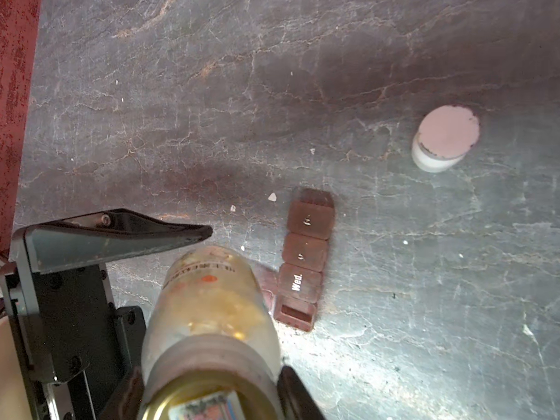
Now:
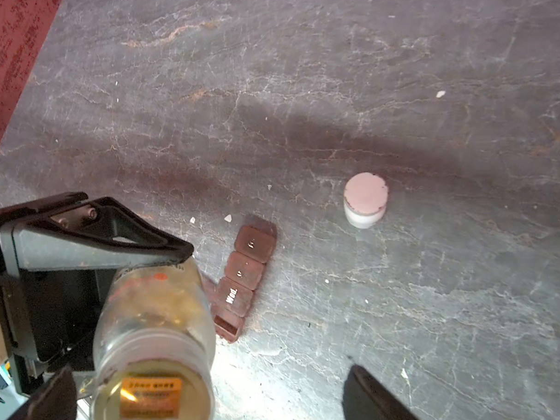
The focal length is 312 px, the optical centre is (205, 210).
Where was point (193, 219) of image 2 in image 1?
[233, 207]
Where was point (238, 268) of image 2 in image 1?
[297, 251]
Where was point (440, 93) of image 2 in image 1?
out of view
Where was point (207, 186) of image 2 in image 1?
[241, 168]
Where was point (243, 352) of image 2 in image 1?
[322, 338]
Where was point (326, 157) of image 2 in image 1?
[375, 99]
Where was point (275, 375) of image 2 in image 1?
[364, 356]
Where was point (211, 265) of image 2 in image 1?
[265, 252]
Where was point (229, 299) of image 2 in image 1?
[294, 287]
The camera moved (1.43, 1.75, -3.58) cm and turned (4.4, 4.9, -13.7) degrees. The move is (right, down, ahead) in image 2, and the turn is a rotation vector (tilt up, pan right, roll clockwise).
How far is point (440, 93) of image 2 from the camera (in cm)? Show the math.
Match in image 1: out of view, so can't triangulate
Depth by eye ~ 30.1 cm
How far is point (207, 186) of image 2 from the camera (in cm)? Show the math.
Match in image 1: (241, 168)
Lens distortion: small
Without the rotation = (241, 168) rotated by (-4.4, -4.9, 13.7) degrees = (220, 199)
Shift in x = 220 - 207 = 13 px
Pixels from centre = 220 - 205 = 15 px
Depth = (focal length * move right - pixels from centre * move ahead) / shift = (312 * 1.43 - 15 * (-3.58)) / 13 = (446.16 - (-53.7)) / 13 = 499.86 / 13 = 38.5 cm
